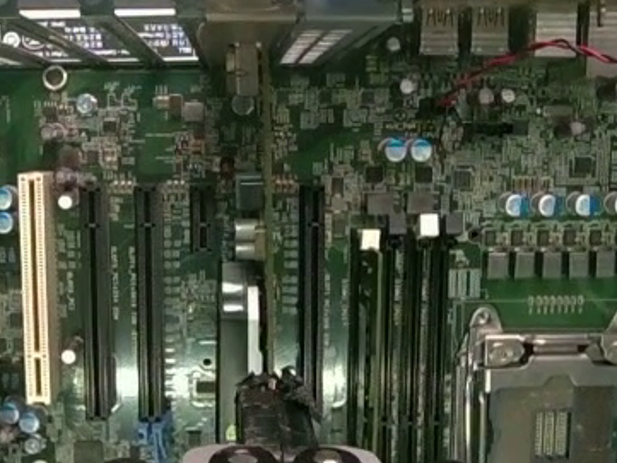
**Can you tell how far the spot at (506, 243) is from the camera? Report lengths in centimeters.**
Looks like 26.6 centimeters.

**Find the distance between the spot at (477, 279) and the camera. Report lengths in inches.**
The camera is 10.5 inches from the spot at (477, 279).

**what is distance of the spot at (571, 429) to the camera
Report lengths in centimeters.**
Depth: 27.7 centimeters.

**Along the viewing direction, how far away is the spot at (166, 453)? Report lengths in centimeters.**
Looks like 26.2 centimeters.

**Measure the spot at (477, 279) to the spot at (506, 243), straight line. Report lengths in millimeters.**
Approximately 18 millimeters.

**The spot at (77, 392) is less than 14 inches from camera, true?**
Yes.

